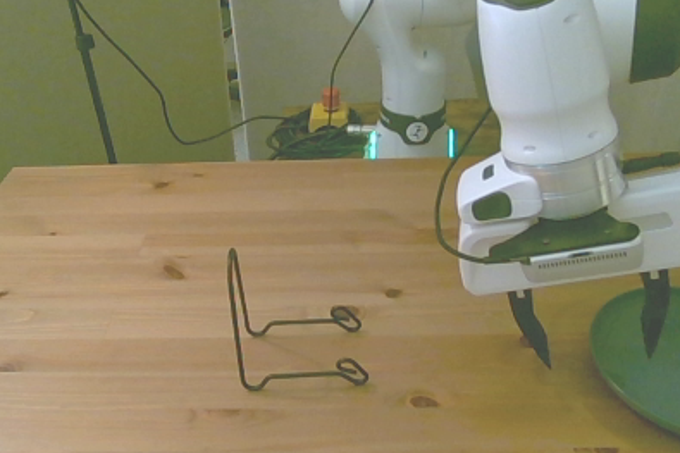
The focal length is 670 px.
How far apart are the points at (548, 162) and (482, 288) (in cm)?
14.1
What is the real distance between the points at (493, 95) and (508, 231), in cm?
11.6
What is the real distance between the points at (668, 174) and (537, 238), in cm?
10.8
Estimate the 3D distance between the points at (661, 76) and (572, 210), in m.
0.144
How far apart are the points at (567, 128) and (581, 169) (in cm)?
3.3
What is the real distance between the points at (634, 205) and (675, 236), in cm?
4.2
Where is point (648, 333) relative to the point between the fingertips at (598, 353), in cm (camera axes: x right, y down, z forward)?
2.8, -2.5, -3.5
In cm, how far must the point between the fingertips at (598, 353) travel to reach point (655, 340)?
5.2
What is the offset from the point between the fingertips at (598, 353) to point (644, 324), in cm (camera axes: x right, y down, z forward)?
2.3, -3.3, -3.8
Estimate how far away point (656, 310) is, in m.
0.564
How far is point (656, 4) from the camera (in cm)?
50.5
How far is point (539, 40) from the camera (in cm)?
45.1
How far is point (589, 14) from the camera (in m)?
0.454
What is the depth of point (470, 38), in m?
0.553
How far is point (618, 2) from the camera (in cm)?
51.5
